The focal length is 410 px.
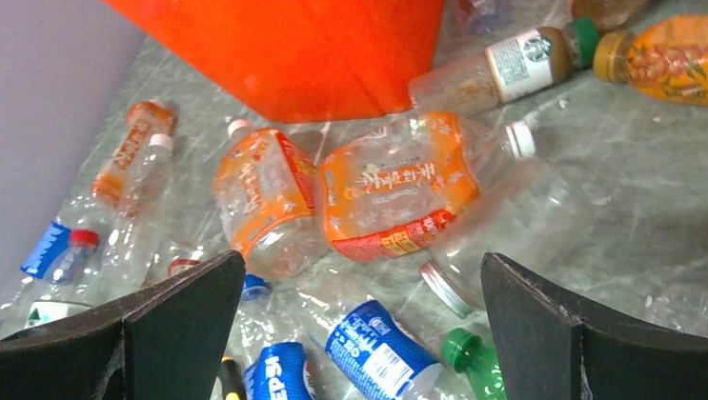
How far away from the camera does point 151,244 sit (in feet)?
1.809

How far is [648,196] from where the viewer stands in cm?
31.2

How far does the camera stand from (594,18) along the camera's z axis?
36.2 cm

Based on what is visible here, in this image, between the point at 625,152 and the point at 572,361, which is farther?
the point at 625,152

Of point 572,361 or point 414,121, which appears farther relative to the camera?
point 414,121

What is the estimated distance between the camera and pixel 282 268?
0.425 meters

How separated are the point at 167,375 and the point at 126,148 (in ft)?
1.866

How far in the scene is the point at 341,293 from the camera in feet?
1.272

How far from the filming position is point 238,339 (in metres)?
0.443

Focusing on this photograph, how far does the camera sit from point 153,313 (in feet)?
0.308

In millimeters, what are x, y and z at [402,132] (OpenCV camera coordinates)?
(47, -64, 394)

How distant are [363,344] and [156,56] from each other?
2.268 ft

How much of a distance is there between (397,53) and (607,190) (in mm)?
221

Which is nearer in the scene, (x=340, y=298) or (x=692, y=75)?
(x=692, y=75)

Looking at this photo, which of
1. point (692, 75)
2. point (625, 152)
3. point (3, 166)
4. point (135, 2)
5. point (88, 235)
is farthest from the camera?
point (3, 166)

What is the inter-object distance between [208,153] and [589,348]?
586mm

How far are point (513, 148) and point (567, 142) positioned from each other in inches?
2.52

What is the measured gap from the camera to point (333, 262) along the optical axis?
1.401 ft

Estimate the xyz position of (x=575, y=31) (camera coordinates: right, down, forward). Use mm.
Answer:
(191, -145, 346)

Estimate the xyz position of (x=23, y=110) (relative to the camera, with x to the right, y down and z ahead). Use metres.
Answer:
(-0.530, -0.143, 0.693)

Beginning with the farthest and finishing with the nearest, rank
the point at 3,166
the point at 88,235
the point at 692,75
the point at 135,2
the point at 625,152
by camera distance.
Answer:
the point at 3,166
the point at 88,235
the point at 135,2
the point at 625,152
the point at 692,75

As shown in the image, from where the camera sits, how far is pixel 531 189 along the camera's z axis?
29.9 cm

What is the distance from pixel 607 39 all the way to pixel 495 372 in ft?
0.932
